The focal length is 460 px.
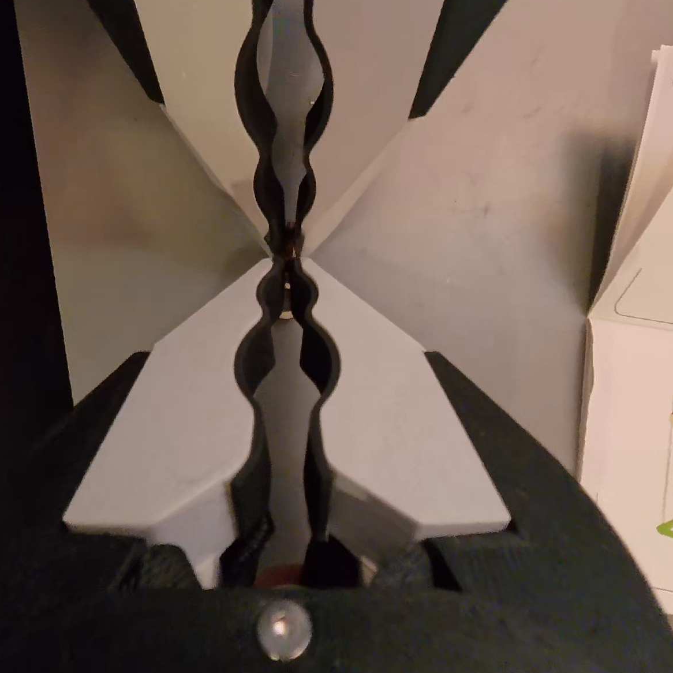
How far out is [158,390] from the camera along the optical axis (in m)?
0.083

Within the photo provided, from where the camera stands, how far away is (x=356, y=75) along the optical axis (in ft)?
0.320

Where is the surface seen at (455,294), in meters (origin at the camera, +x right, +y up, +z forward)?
(0.040, 0.015, 0.167)

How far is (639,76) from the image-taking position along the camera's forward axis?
18.1 centimetres

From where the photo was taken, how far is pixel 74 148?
159mm

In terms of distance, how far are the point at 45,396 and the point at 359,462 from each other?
0.179m

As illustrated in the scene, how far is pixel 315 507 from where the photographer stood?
13.6 cm

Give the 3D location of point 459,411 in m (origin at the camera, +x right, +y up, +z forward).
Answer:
(0.021, -0.013, 0.085)

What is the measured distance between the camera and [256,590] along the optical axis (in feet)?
0.177

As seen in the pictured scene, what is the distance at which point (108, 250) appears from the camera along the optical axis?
157 millimetres

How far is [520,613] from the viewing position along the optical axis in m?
0.059

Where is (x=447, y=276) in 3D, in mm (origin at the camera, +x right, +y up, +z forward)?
(38, 22, 167)

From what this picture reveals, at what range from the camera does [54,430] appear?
0.244 ft
